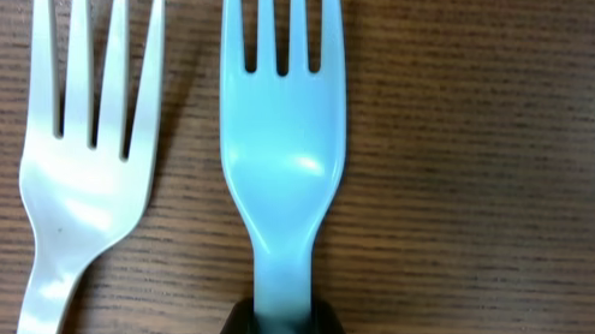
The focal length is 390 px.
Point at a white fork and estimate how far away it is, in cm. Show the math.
Pixel: (84, 185)
Edge pixels: (19, 177), (151, 187)
Apparent size = sqrt((151 - 19)^2 + (187 - 177)^2) = 132 px
Actual size ≈ 2.8 cm
Distance = focal length * actual size / apparent size = 390 * 2.8 / 132 = 8.3 cm
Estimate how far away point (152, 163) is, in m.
0.083
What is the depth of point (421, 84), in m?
0.081
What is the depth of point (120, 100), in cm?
7.8
